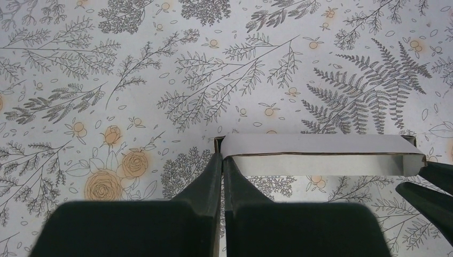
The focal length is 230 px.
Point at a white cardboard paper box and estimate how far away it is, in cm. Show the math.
Position in the image: (269, 155)
Opposite edges: (322, 134), (322, 175)
Apparent span = 175 - 134 = 41 px
Real span ≈ 2.7 cm
Distance from the camera = focal length × real span / apparent span = 230 × 2.7 / 41 = 15.1 cm
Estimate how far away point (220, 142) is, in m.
0.16
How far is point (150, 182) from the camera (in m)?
0.23
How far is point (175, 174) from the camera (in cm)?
23.0
